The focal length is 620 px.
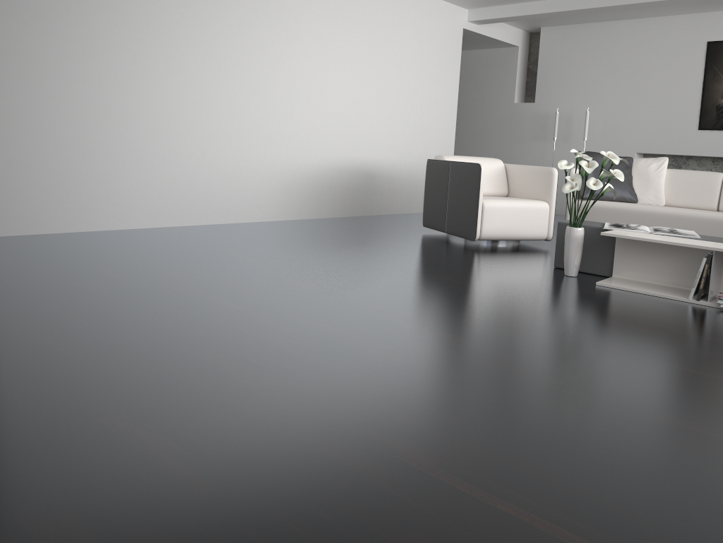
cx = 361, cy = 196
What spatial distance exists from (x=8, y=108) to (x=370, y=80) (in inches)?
138

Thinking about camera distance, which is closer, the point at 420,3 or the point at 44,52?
the point at 44,52

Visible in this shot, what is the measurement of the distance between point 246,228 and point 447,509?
4.08 metres

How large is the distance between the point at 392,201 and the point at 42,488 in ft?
19.2

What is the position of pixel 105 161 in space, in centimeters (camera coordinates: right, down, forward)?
(-186, -26, 452)

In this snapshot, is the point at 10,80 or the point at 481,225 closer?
the point at 10,80

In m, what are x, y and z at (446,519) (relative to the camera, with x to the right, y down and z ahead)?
(0.17, 0.64, 1.23)

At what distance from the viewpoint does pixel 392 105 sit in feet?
22.4

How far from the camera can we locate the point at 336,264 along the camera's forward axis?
3.81 metres

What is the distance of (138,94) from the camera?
4654 millimetres

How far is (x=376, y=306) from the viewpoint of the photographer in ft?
9.40

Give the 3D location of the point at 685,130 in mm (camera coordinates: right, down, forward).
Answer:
(3779, -773, 7257)

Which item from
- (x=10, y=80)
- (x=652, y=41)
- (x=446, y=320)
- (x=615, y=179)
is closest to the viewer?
(x=446, y=320)

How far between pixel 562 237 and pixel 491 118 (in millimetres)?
5086

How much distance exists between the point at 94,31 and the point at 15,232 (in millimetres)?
1480

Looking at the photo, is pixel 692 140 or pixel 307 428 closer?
pixel 307 428

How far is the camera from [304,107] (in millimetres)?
5880

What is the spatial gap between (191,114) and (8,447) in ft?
12.6

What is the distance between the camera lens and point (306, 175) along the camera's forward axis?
5981 millimetres

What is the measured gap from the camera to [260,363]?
2.03 meters

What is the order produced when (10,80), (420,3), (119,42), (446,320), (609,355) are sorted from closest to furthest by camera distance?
(609,355) < (446,320) < (10,80) < (119,42) < (420,3)

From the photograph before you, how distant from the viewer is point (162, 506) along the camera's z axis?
1.22m

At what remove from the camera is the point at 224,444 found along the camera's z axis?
148 centimetres
